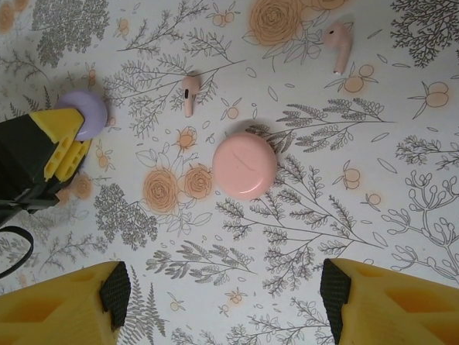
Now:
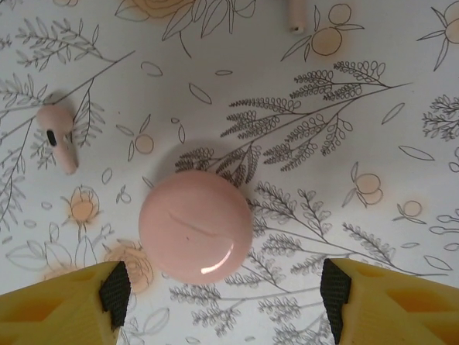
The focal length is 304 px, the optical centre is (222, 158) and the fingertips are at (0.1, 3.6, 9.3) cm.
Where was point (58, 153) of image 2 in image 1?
[186, 103]
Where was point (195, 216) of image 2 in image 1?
[246, 157]
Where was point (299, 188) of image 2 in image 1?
[310, 165]
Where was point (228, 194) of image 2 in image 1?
[269, 154]
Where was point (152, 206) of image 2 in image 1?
[224, 145]
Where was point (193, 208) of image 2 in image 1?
[246, 152]
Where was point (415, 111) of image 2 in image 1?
[394, 139]
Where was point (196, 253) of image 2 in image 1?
[239, 178]
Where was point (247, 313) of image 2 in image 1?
[255, 231]
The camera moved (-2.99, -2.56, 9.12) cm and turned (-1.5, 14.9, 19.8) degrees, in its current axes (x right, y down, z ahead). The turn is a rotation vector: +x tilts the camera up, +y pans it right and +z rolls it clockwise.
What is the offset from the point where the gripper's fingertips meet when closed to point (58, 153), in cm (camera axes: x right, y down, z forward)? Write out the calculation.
In image 1: (186, 103)
Lens distortion: small
Without the rotation = (186, 103) rotated by (1.5, -14.9, -19.8) degrees = (83, 121)
Parallax in y = 121 − 153 = -32 px
Pixels from centre = 121 − 158 = -37 px
Depth = (focal length × move down − pixels from centre × move ahead) / parallax = (304 × (-2.56) − (-37) × 9.12) / (-32) = (-778.24 − (-337.44)) / (-32) = -440.8 / (-32) = 13.8 cm
Right of the camera = (x − centre x) × depth / focal length = (58 − 222) × 13.8 / 304 = -7.4 cm
Down from the camera = (y − centre y) × depth / focal length = (153 − 158) × 13.8 / 304 = -0.2 cm
From the fingertips = (right, down, depth) − fingertips = (-7.4, -0.2, 13.8) − (0.1, 3.6, 9.3) = (-7.5, -3.8, 4.5) cm
Is that point where the fingertips would close? no
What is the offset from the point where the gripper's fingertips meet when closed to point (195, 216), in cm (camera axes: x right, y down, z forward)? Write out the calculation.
In image 1: (246, 157)
Lens distortion: small
Without the rotation = (246, 157) rotated by (1.5, -14.9, -19.8) degrees = (165, 155)
Parallax in y = 155 − 216 = -61 px
Pixels from centre = 155 − 158 = -3 px
Depth = (focal length × move down − pixels from centre × move ahead) / parallax = (304 × (-2.56) − (-3) × 9.12) / (-61) = (-778.24 − (-27.36)) / (-61) = -750.88 / (-61) = 12.3 cm
Right of the camera = (x − centre x) × depth / focal length = (195 − 222) × 12.3 / 304 = -1.1 cm
Down from the camera = (y − centre y) × depth / focal length = (216 − 158) × 12.3 / 304 = 2.3 cm
From the fingertips = (right, down, depth) − fingertips = (-1.1, 2.3, 12.3) − (0.1, 3.6, 9.3) = (-1.2, -1.3, 3.0) cm
Is that point where the fingertips would close? no
